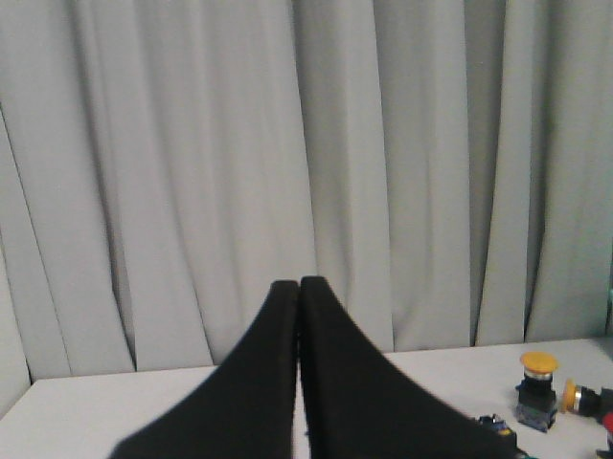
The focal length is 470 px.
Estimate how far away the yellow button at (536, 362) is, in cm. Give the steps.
Physical span ≈ 3.7 cm
Endpoints: (522, 362), (556, 362)
Span in the image = 556 − 522 = 34 px
Distance = focal length × physical span / span in the image = 470 × 3.7 / 34 = 51.1 cm
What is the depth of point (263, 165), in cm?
62.3
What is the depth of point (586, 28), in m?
0.593
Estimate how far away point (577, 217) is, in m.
0.658
